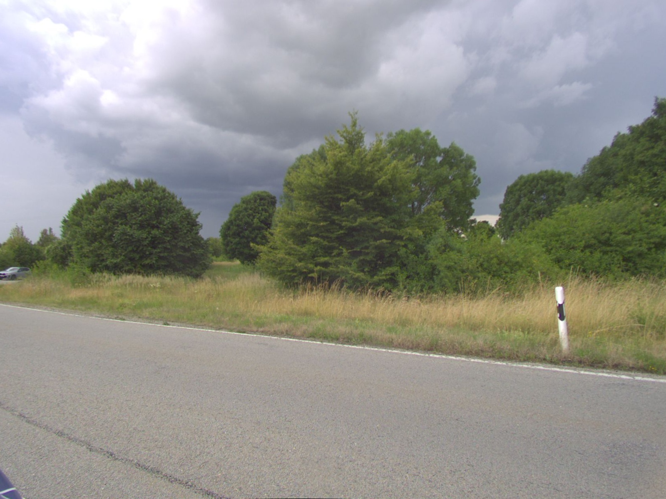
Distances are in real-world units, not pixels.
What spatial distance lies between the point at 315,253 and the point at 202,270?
1574cm

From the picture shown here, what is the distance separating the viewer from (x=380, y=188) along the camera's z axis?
1487 centimetres

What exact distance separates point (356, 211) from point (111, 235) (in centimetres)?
1841

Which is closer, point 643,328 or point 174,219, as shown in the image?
point 643,328

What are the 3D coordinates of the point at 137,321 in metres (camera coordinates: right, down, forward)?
(-5.23, 1.88, 10.80)

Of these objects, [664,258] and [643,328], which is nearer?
[643,328]

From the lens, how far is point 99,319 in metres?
11.1

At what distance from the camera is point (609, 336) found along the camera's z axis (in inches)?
306

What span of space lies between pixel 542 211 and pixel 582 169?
8.26 m

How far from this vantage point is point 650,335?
25.7 feet

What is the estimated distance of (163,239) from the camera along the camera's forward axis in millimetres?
26159

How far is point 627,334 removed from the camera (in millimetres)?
7965

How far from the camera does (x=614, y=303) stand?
361 inches

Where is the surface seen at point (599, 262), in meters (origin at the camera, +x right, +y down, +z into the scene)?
(9.57, 0.45, 15.73)

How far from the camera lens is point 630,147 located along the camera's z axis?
76.8ft

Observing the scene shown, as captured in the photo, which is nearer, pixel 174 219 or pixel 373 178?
pixel 373 178

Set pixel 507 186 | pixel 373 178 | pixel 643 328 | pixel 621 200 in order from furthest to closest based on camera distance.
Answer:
pixel 507 186
pixel 621 200
pixel 373 178
pixel 643 328

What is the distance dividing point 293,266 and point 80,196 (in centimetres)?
2956

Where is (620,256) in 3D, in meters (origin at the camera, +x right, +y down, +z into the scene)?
(10.55, 0.25, 16.10)

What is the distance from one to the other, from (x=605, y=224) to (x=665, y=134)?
421 inches

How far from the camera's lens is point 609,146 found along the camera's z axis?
29.4 metres

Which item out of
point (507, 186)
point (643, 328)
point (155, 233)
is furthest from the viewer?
point (507, 186)

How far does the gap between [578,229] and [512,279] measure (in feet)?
14.8
